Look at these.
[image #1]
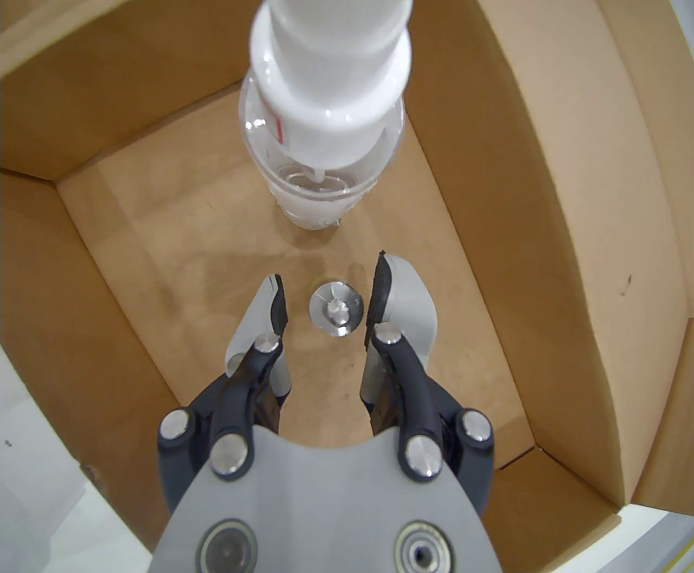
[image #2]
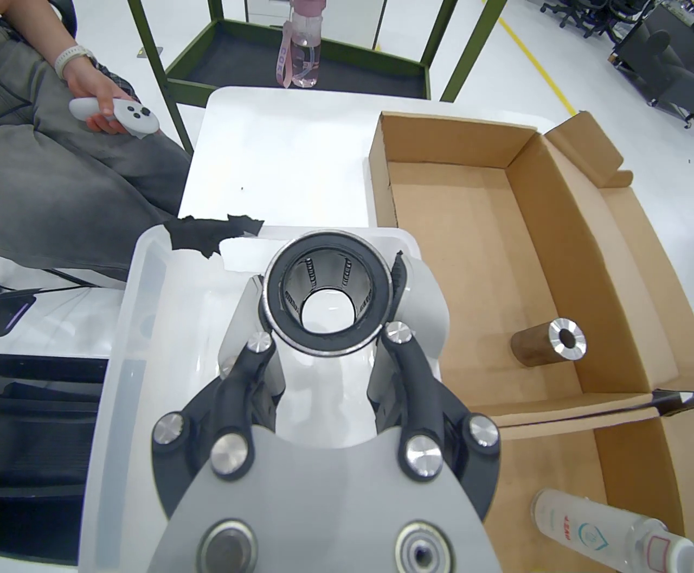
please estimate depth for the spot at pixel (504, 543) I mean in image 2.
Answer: 19.6 cm
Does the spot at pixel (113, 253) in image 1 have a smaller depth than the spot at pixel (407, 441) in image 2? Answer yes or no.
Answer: No
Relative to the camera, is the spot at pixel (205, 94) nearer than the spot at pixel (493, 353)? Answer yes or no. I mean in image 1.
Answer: Yes
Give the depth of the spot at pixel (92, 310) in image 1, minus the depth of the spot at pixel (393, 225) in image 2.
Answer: -11.6 cm
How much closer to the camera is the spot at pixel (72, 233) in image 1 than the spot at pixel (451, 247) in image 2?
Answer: 16.9 cm
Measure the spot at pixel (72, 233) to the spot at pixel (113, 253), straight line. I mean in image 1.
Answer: 2.3 cm
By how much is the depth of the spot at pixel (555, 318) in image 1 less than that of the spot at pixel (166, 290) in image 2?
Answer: 13.1 cm
